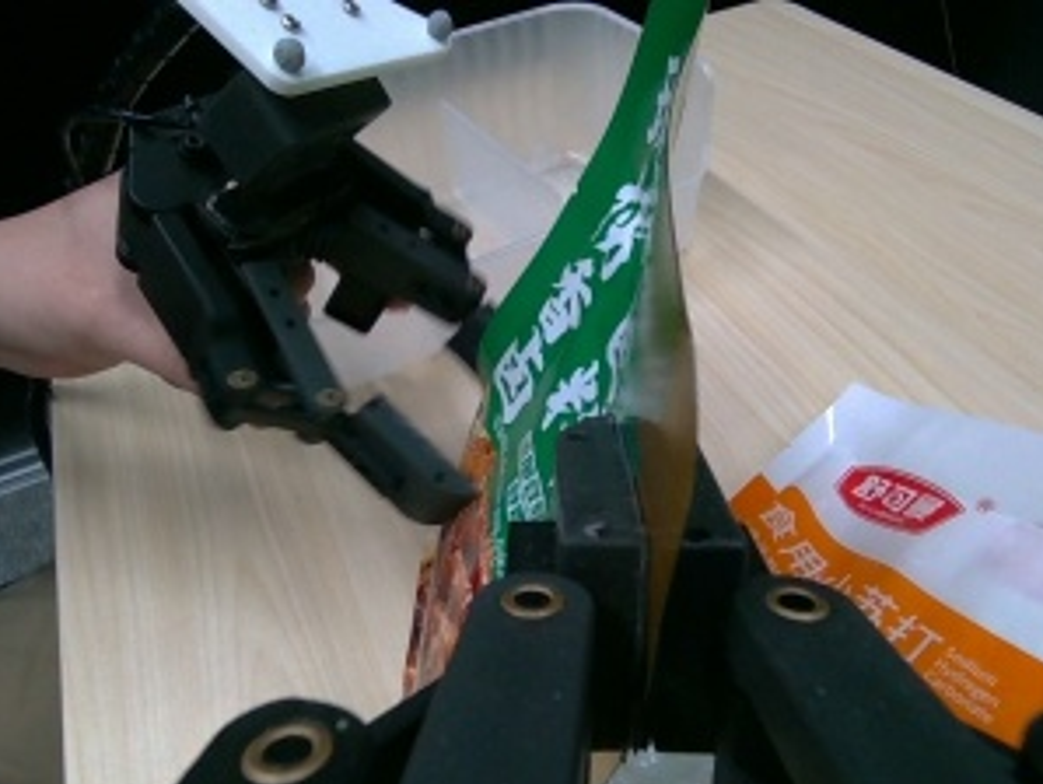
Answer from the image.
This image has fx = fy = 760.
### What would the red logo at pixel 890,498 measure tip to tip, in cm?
approx. 4.0 centimeters

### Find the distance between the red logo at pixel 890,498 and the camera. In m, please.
approx. 0.257 meters

